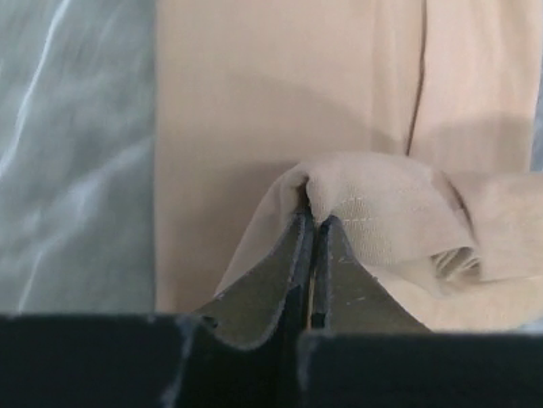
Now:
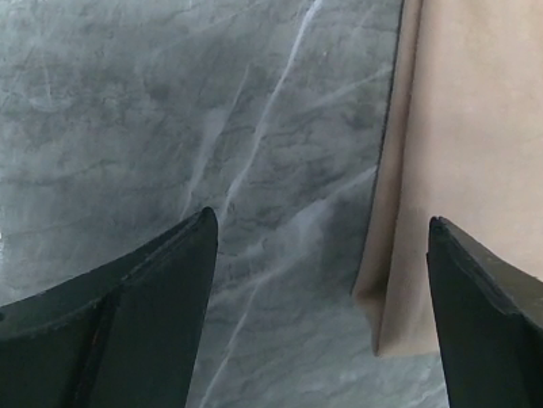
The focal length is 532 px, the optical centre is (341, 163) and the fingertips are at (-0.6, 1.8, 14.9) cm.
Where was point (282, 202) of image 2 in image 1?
[54, 177]
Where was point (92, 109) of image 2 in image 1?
out of view
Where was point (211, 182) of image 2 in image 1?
out of view
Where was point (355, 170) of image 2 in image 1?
[125, 142]
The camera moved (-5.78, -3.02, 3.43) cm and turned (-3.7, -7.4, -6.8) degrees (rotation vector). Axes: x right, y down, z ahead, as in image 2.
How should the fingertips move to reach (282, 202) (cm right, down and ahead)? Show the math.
Same point in image 1: (54, 177)
Lens distortion: small
With the camera's turn undone = (54, 177) rotated by (3.7, 7.4, 6.8) degrees = (139, 115)
Shift in x = 139 - 282 = -143 px
Pixels from centre = 139 - 341 = -202 px
Depth = (focal length * move right - pixels from centre * move ahead) / shift = (532 * (-5.78) - (-202) * 3.43) / (-143) = (-3074.96 - (-692.86)) / (-143) = -2382.1 / (-143) = 16.7 cm
Right of the camera = (x - centre x) * depth / focal length = (282 - 341) * 16.7 / 532 = -1.9 cm
Down from the camera = (y - centre y) * depth / focal length = (202 - 163) * 16.7 / 532 = 1.2 cm
From the fingertips = (right, down, depth) - fingertips = (-1.9, 1.2, 16.7) - (-0.6, 1.8, 14.9) = (-1.3, -0.6, 1.8) cm
Between the fingers? maybe
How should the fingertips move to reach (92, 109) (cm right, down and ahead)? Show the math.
Same point in image 1: out of view, so can't triangulate
Estimated depth ≈ 13.4 cm
Right of the camera = (x - centre x) * depth / focal length = (92 - 341) * 13.4 / 532 = -6.3 cm
Down from the camera = (y - centre y) * depth / focal length = (109 - 163) * 13.4 / 532 = -1.4 cm
From the fingertips = (right, down, depth) - fingertips = (-6.3, -1.4, 13.4) - (-0.6, 1.8, 14.9) = (-5.7, -3.2, -1.5) cm
Between the fingers? no
